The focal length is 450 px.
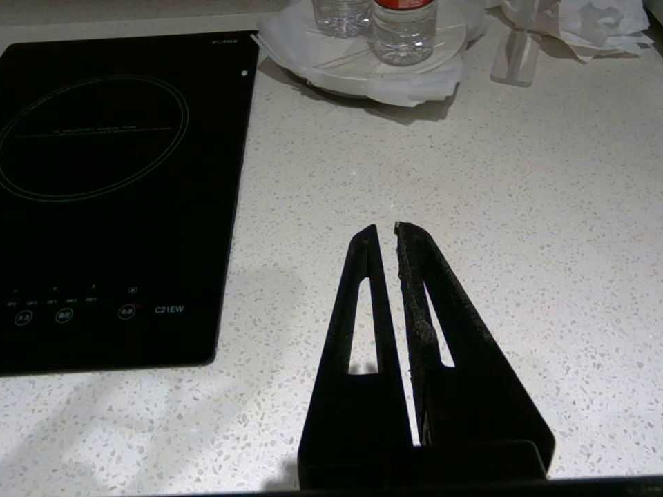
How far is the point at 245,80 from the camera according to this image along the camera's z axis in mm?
482

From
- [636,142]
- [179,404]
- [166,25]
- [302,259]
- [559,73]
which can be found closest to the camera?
[179,404]

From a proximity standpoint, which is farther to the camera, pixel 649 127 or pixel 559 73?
pixel 559 73

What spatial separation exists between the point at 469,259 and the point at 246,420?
0.194 m

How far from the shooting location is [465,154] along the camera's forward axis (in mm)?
399

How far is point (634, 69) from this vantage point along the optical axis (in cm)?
45.3

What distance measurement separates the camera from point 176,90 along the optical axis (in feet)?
1.560

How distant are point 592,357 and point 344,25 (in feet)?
1.284

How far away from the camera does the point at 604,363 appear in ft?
0.914

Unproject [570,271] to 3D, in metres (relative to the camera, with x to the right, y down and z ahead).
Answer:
(0.179, 0.017, 0.321)

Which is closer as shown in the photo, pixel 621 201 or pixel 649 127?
pixel 621 201

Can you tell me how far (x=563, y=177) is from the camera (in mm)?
375

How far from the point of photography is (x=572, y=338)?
0.290m

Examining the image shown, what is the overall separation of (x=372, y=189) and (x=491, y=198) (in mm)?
101

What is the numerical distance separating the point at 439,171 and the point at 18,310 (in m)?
0.346

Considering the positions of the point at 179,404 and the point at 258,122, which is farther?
the point at 258,122

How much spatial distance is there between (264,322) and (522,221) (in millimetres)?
217

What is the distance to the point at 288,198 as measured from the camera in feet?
1.258

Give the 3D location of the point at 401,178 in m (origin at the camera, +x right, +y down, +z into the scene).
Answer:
(0.062, -0.061, 0.387)

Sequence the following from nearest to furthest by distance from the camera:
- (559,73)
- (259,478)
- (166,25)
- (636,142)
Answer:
1. (259,478)
2. (636,142)
3. (559,73)
4. (166,25)

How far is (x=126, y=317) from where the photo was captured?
12.73 inches

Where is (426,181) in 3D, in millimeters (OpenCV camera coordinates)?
(83, -58, 383)

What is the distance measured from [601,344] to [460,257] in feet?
0.367
